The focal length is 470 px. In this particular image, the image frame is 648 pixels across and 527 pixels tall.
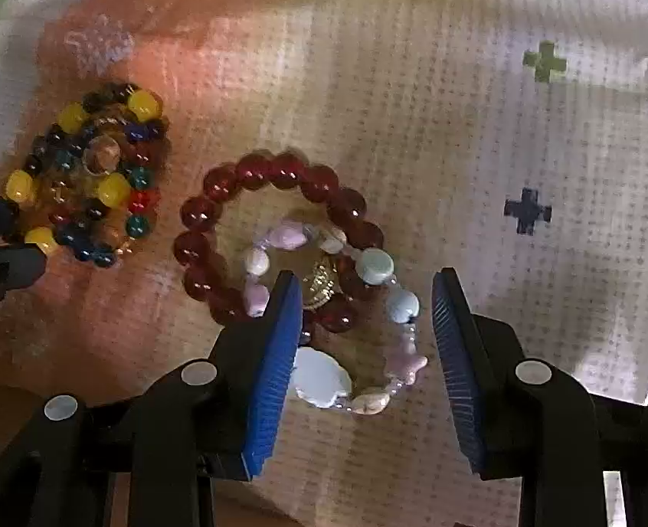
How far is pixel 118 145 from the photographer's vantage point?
0.173 meters

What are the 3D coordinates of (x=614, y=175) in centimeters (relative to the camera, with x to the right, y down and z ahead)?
(9.8, -2.7, 13.5)

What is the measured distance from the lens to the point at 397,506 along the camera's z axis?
0.136 metres

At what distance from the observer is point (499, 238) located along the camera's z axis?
146mm

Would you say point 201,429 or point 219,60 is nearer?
point 201,429

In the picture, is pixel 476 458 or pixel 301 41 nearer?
pixel 476 458

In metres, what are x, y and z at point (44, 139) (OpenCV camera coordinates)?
(-0.130, -0.050, 0.184)

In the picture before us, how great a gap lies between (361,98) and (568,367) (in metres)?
0.118

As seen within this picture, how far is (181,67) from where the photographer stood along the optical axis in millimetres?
174

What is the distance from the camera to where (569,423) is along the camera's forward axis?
6.6cm

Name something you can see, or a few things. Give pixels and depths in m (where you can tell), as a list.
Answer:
- striped cloth [605, 55]: 0.137 m
- pastel bracelet [368, 346]
- red bracelet [222, 239]

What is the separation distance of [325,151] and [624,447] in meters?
0.134

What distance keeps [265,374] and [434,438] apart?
2.88 inches

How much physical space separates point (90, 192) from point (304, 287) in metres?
0.098

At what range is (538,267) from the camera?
5.55 inches

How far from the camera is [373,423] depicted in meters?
0.145

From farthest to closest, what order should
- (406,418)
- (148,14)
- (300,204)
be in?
(148,14) > (300,204) > (406,418)

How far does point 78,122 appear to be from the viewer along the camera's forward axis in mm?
180
